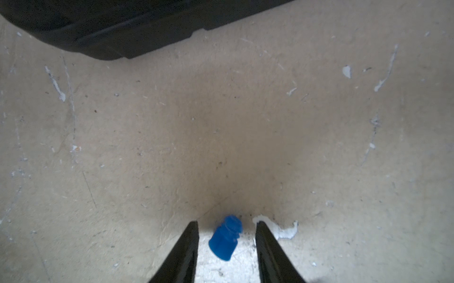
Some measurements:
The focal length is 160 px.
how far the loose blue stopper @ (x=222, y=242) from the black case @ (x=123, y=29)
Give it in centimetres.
Best guess: 11.8cm.
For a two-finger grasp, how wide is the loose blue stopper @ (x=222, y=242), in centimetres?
Around 1.5cm, I'd say.
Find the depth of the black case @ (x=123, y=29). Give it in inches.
Around 2.9in.
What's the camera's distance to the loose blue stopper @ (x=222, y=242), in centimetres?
Estimated at 9.6cm.
